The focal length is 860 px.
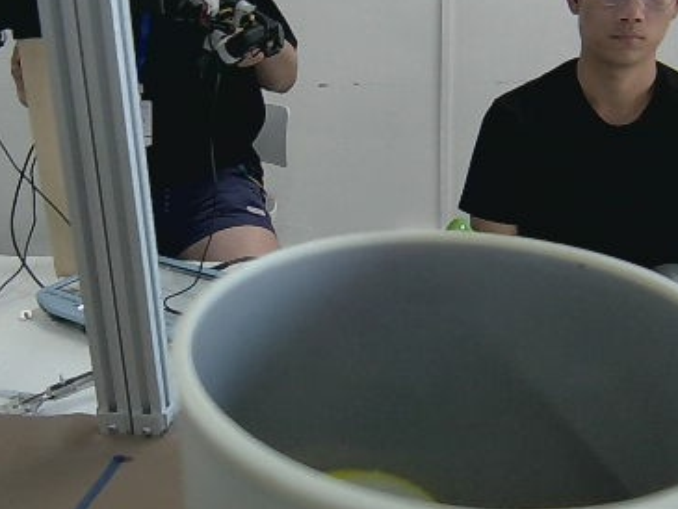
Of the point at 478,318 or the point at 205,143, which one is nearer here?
the point at 478,318

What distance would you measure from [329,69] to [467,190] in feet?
3.510

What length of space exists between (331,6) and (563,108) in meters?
1.172

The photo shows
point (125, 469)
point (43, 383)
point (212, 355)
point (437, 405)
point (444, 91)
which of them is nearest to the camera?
point (212, 355)

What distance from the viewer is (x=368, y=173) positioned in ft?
8.559

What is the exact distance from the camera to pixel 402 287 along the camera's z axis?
0.438ft

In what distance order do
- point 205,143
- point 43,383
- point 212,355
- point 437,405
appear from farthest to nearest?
1. point 205,143
2. point 43,383
3. point 437,405
4. point 212,355

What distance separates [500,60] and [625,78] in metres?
1.071

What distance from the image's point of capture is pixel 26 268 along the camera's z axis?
1.484 m

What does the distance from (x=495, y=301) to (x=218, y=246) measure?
1447 millimetres

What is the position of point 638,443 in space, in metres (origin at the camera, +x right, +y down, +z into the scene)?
(0.046, 0.029, 0.131)

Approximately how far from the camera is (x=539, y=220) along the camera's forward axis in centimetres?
148.7

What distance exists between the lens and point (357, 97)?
2.535 m

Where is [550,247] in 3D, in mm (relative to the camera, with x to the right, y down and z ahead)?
(38, -1, 153)

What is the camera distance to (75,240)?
0.705m

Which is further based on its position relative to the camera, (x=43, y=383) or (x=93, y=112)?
(x=43, y=383)

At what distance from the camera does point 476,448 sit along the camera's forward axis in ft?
0.476

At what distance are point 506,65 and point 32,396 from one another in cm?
178.9

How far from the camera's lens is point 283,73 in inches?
69.09

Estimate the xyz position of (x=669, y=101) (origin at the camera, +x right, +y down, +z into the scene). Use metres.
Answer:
(0.547, -0.253, 1.425)

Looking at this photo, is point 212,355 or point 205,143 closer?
point 212,355

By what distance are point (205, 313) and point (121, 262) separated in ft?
1.969

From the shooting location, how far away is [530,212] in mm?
1489
